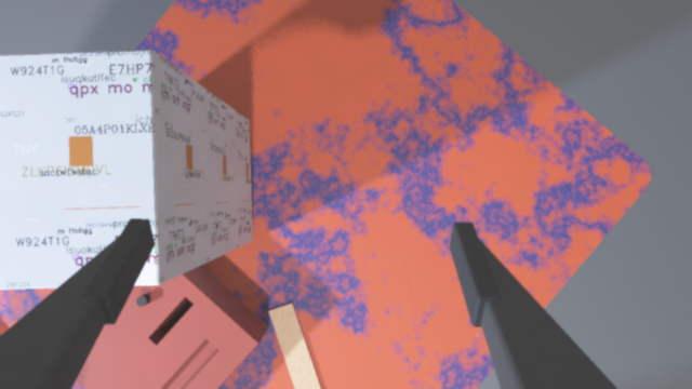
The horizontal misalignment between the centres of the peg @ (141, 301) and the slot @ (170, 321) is 24mm.
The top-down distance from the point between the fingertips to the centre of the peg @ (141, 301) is 147mm.
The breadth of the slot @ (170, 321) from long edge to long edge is 8mm.
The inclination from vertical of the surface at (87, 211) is 90°.
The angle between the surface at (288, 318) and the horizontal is 0°.
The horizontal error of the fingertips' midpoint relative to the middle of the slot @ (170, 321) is 139mm.
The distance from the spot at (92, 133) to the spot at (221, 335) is 199mm.
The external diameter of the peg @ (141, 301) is 7mm.
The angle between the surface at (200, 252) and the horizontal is 90°.
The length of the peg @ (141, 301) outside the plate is 8mm.
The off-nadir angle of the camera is 1°.
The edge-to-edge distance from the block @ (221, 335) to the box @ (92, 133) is 5mm.
